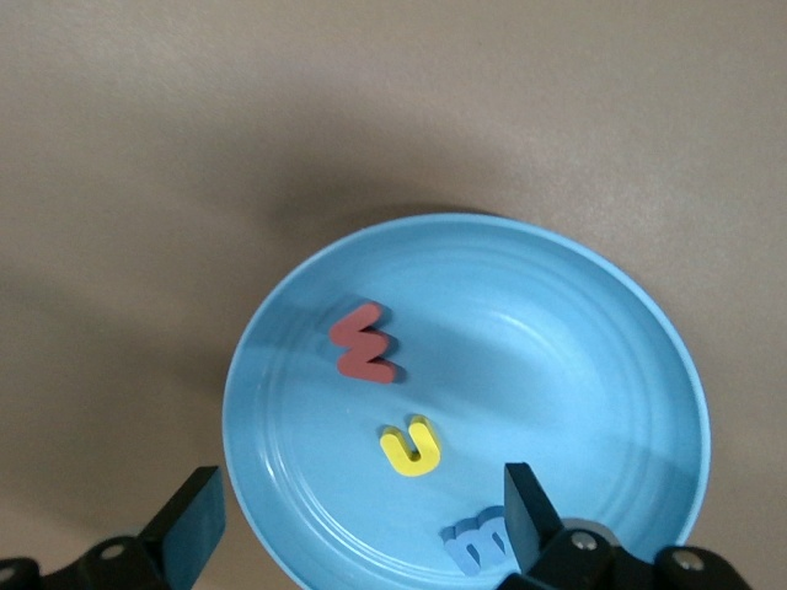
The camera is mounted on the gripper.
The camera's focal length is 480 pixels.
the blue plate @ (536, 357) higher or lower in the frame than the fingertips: Higher.
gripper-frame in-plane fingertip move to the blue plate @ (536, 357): Right: 7.1 centimetres / up: 3.0 centimetres.
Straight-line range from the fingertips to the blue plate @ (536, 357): 8.6 centimetres.
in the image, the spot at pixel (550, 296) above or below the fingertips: Above.
